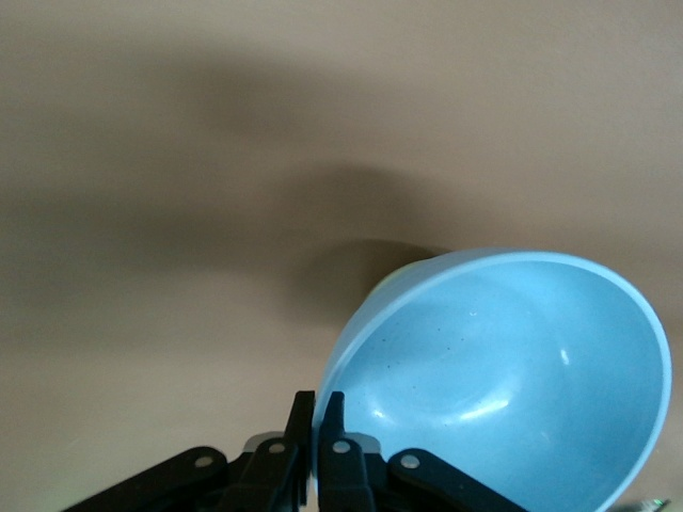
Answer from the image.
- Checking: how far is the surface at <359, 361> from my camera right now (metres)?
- Maybe 0.176 m.
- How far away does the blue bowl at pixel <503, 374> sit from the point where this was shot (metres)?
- About 0.189 m.
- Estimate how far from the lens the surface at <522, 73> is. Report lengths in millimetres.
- Somewhere near 287 mm.
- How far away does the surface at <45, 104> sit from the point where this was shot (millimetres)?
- Estimated at 233 mm.
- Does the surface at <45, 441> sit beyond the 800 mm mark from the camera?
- no
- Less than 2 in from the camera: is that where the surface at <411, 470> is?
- no
